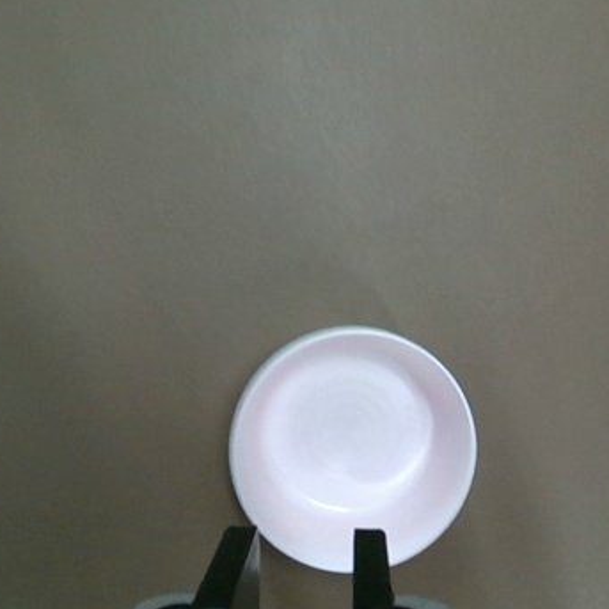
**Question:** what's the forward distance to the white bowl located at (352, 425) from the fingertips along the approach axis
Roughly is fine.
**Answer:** 20 cm

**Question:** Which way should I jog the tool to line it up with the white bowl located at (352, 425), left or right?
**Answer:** Right

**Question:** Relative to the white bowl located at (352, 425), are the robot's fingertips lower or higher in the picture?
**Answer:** Lower

